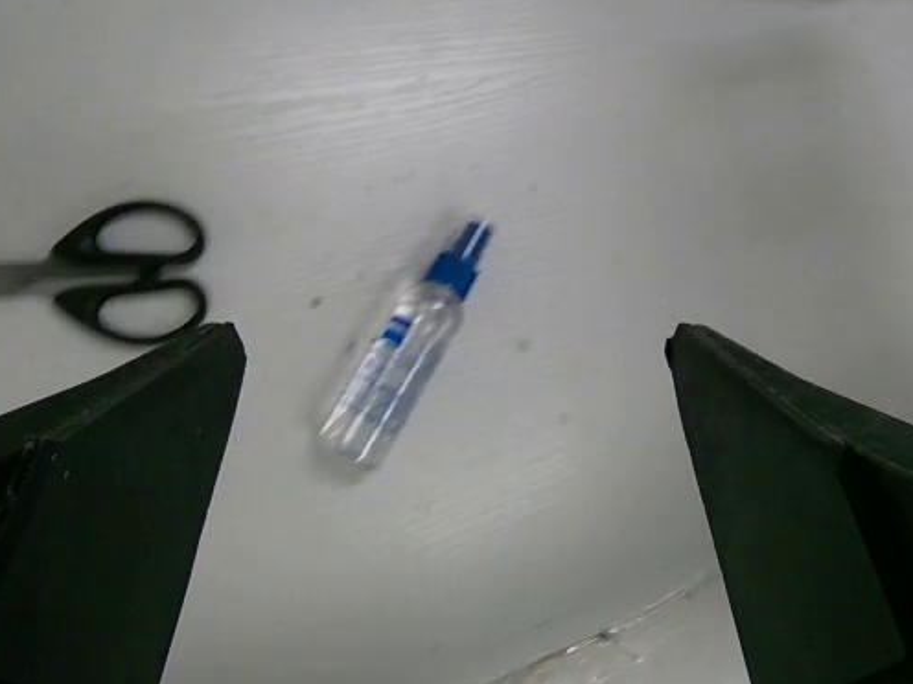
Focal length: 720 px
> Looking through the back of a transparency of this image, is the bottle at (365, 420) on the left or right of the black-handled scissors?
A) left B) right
A
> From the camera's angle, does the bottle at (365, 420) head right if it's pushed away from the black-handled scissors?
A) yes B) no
A
